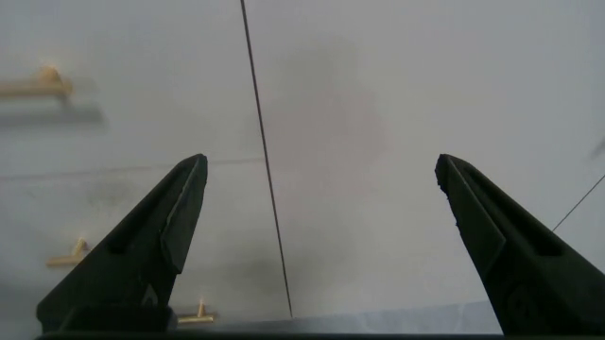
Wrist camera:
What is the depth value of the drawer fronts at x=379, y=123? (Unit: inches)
about 11.3 in
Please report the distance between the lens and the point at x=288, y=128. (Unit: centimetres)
about 28.4 cm
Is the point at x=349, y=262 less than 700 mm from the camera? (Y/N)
Y
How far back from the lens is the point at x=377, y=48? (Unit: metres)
about 0.233 m
